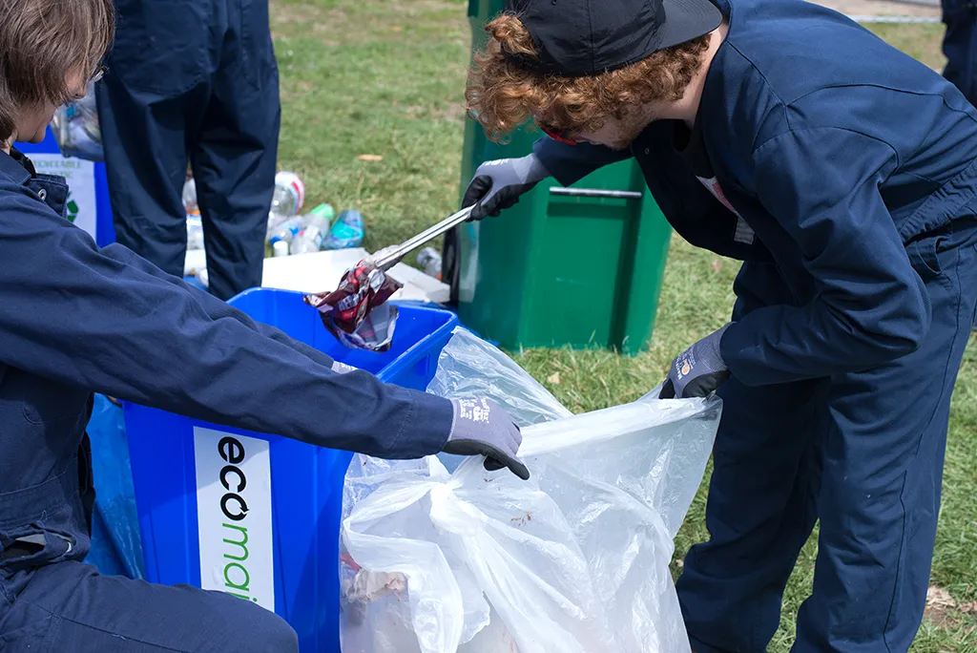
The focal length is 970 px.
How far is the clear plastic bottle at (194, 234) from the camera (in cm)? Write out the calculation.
Edges: (194, 214), (195, 249)
True span ~ 13.6 cm
Span in pixels = sqrt((195 - 194)**2 + (249 - 214)**2) = 35 px
Distance = focal length * true span / span in pixels = 970 * 13.6 / 35 = 376.9 cm
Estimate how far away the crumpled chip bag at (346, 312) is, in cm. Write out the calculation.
Edges: (310, 306), (396, 306)
True span ~ 16.7 cm
Span in pixels = 396 - 310 = 86 px
Distance = focal length * true span / span in pixels = 970 * 16.7 / 86 = 188.4 cm
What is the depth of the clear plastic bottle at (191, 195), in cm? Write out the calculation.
Edges: (188, 178), (193, 214)
True span ~ 15.3 cm
Span in pixels = sqrt((193 - 188)**2 + (214 - 178)**2) = 36 px
Distance = focal length * true span / span in pixels = 970 * 15.3 / 36 = 412.2 cm
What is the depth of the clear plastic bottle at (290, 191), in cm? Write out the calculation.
Edges: (287, 171), (287, 216)
True span ~ 20.4 cm
Span in pixels = 216 - 171 = 45 px
Distance = focal length * true span / span in pixels = 970 * 20.4 / 45 = 439.7 cm
